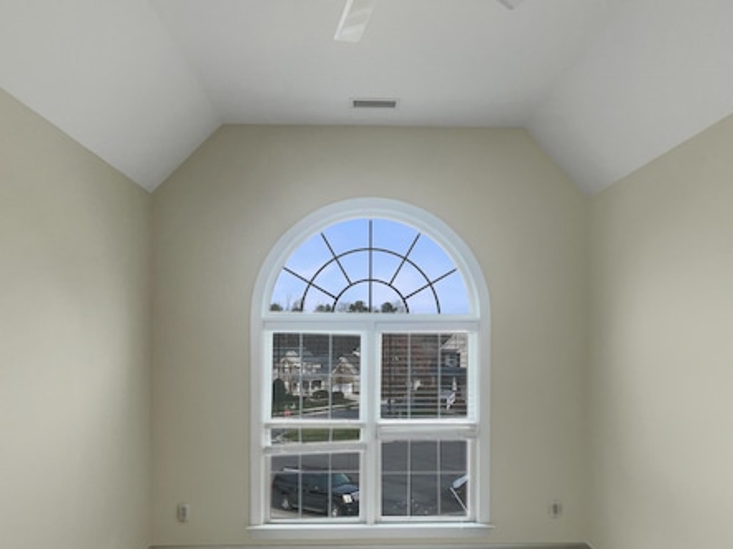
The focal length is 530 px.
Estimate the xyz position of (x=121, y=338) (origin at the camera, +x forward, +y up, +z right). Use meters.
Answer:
(3.01, -0.37, -1.42)

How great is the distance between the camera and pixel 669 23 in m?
2.18

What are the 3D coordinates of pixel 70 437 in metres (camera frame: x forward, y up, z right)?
(2.40, -0.77, -1.39)

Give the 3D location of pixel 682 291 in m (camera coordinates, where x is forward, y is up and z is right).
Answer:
(2.57, -0.09, 1.53)

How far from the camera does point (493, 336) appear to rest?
3527 mm

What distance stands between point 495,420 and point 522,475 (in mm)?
403

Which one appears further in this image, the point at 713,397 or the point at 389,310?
the point at 389,310

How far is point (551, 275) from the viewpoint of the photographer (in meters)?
3.58

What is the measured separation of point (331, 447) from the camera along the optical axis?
357cm

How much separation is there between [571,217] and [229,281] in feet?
7.70

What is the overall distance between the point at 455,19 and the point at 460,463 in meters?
2.71

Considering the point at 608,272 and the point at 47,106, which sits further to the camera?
the point at 608,272

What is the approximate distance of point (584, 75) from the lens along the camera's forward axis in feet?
9.16

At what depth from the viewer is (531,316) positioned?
11.6 feet

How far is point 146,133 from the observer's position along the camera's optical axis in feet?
9.77

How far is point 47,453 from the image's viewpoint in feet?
7.23

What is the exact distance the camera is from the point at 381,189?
3.59 m

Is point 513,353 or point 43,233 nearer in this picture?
point 43,233

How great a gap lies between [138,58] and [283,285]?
1.67m

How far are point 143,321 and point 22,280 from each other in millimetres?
1260

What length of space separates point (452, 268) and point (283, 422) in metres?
1.59
